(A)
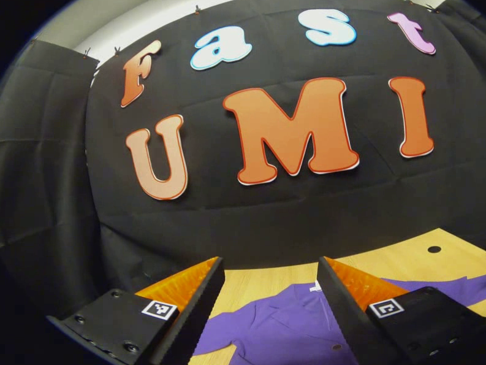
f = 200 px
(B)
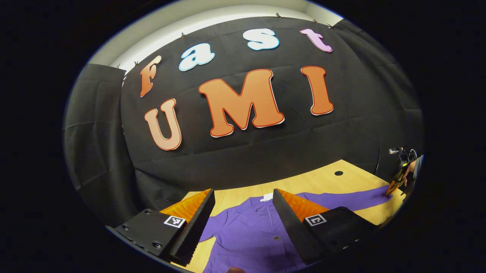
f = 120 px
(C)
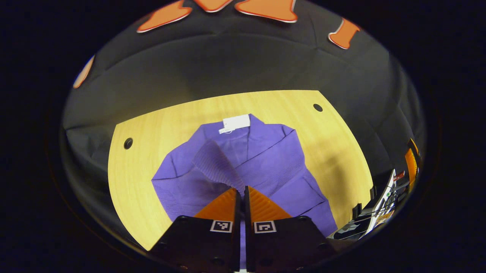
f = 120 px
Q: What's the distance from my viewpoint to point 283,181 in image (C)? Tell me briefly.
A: Approximately 303 millimeters.
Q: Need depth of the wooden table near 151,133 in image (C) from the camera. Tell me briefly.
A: Somewhere near 395 millimeters.
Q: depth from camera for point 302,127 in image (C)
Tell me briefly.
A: 433 millimeters.
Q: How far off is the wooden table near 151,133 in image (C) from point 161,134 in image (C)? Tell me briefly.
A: Straight line: 53 millimeters.
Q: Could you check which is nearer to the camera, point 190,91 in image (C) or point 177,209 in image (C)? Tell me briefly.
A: Point 177,209 in image (C) is closest.
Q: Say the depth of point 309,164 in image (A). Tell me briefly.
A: Roughly 598 millimeters.
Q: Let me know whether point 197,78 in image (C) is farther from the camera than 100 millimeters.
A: yes
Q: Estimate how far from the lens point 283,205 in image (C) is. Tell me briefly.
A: Close to 276 millimeters.
